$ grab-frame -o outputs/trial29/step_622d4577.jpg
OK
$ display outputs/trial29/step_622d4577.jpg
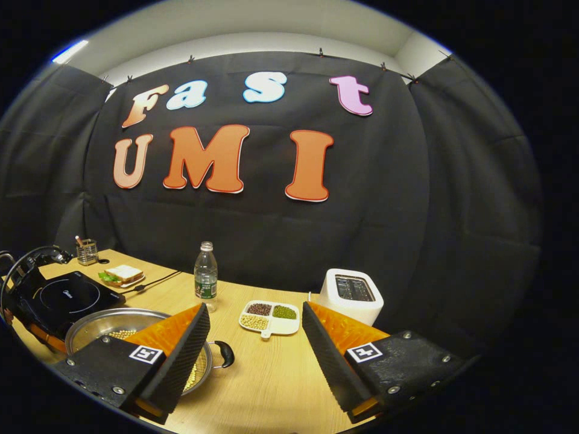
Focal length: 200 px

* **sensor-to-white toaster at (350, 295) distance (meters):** 0.347
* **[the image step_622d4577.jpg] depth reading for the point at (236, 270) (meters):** 0.732
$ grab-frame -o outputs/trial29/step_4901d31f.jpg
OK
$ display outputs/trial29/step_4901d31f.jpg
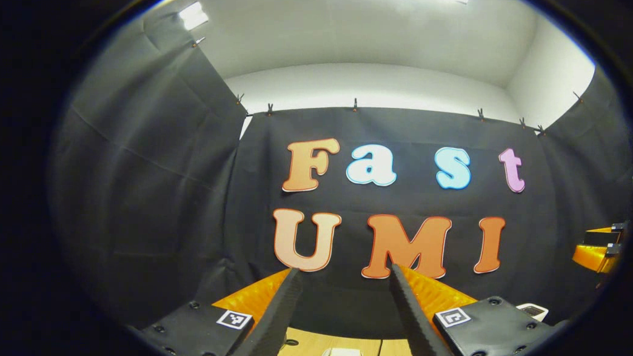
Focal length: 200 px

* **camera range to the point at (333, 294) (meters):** 0.515
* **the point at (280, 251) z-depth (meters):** 0.619
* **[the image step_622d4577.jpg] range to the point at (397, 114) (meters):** 0.667
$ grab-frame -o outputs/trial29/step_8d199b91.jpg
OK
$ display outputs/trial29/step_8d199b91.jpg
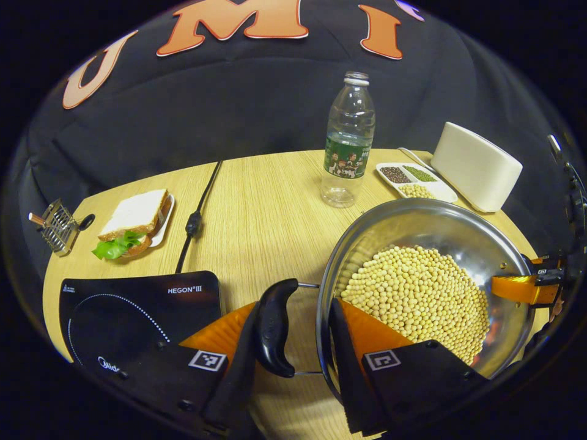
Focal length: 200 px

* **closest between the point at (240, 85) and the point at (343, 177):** point at (343, 177)
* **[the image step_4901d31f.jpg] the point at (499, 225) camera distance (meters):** 0.401
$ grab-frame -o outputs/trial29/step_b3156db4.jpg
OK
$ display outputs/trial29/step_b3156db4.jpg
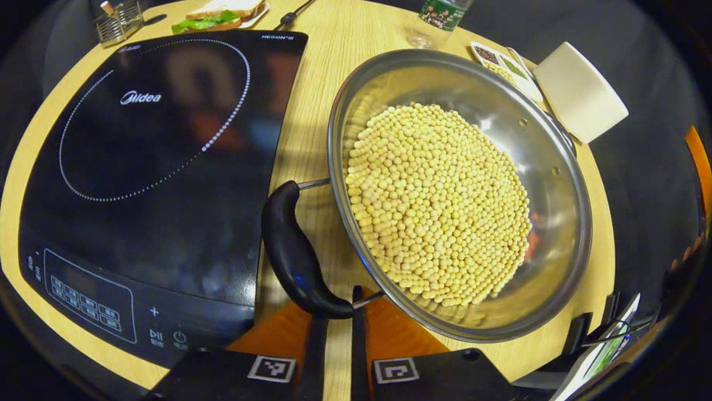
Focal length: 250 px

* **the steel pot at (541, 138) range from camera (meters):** 0.212
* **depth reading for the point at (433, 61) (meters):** 0.184
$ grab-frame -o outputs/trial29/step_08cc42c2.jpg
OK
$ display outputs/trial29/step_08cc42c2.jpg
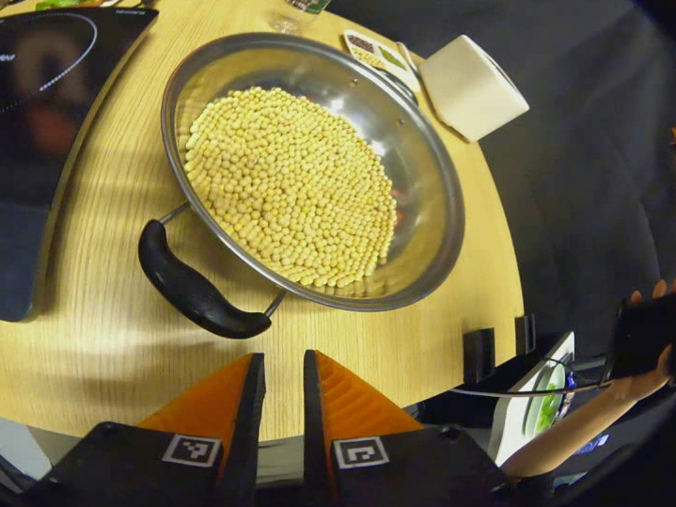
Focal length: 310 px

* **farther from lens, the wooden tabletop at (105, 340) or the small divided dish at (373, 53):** small divided dish
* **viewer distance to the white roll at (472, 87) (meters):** 0.357
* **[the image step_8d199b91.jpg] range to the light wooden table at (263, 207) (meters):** 0.269
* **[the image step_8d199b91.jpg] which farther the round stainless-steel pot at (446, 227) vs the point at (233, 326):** round stainless-steel pot at (446, 227)
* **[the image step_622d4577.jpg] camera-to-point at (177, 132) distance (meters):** 0.669
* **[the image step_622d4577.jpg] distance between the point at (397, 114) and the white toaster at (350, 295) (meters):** 0.866
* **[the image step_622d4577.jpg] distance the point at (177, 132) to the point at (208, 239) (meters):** 0.553
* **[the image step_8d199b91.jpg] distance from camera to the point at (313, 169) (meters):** 0.353
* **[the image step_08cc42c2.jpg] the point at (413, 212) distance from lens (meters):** 0.271
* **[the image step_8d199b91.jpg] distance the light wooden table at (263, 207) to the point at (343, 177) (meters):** 0.118
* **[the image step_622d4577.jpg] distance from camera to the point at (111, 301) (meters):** 0.267
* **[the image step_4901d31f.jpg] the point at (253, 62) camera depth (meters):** 1.534
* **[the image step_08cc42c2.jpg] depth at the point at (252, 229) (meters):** 0.192
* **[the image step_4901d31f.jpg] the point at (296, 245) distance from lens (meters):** 0.611
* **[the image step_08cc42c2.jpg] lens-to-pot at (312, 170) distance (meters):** 0.234
